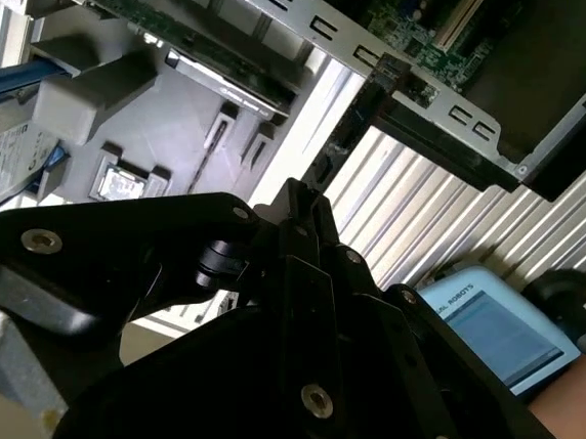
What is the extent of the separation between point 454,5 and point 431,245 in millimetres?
228

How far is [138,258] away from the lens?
8.0 cm

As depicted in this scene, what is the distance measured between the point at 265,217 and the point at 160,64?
0.259 m

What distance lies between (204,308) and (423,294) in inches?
9.63

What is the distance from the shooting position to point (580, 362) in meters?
0.605

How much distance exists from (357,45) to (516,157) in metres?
0.107

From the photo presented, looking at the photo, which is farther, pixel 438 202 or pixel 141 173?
pixel 438 202

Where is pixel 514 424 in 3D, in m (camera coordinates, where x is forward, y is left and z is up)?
(0.082, -0.045, -0.041)

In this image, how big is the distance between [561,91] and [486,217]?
0.204 metres

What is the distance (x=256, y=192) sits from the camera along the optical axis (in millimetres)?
392

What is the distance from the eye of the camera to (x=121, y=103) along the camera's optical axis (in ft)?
0.848

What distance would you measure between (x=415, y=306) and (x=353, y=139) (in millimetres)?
64

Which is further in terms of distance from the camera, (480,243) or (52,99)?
(480,243)

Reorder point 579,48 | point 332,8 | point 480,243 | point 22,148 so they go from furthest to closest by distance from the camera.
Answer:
point 480,243 → point 22,148 → point 579,48 → point 332,8

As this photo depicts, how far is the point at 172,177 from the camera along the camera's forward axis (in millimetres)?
376

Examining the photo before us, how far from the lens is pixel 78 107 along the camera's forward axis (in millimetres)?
208

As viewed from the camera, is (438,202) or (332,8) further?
(438,202)

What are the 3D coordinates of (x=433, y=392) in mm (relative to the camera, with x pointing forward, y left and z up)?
(75, -26, -32)

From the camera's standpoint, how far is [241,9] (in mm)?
315

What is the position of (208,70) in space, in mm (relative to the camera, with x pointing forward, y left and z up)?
(262, 55, 97)

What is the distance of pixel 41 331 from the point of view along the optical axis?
67 millimetres

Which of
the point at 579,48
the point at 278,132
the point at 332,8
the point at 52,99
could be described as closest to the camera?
the point at 332,8

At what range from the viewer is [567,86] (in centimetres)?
23.0
